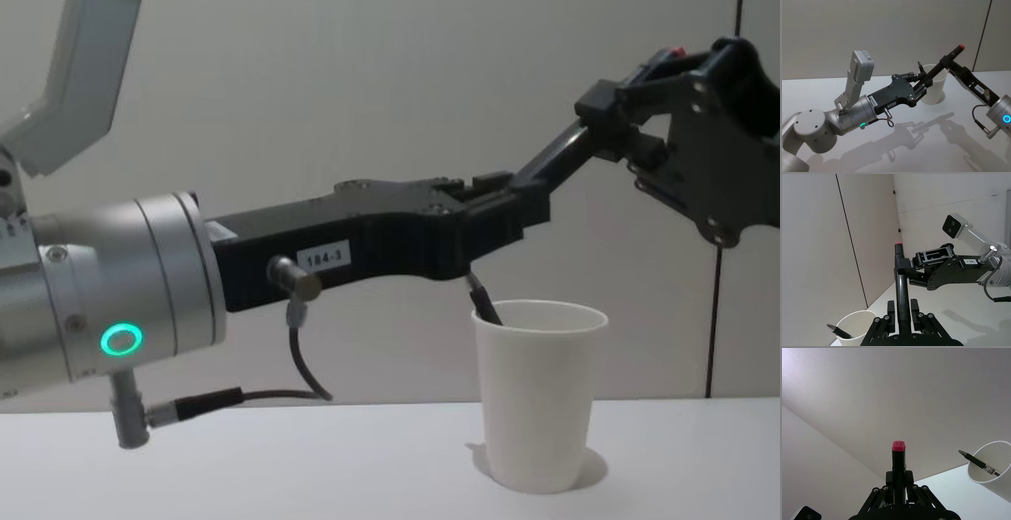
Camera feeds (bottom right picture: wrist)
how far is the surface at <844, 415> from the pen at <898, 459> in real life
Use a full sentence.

Between the pen at <898, 459> and the surface at <844, 415>, the distance is 526 millimeters.

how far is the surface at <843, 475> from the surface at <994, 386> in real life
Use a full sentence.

Between the surface at <994, 386> and the surface at <843, 475>, the distance is 750 millimeters.

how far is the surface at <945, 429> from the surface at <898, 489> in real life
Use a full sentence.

Between the surface at <898, 489> and the surface at <945, 429>, the distance is 317 millimeters.

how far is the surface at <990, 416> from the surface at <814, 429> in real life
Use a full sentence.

Between the surface at <814, 429> and the surface at <990, 416>, the distance is 824 millimeters.

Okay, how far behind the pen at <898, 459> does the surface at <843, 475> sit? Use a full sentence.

From the camera, the surface at <843, 475> is more distant than the pen at <898, 459> by 611 millimeters.

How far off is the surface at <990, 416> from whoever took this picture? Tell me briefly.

The depth of the surface at <990, 416> is 337 millimeters.

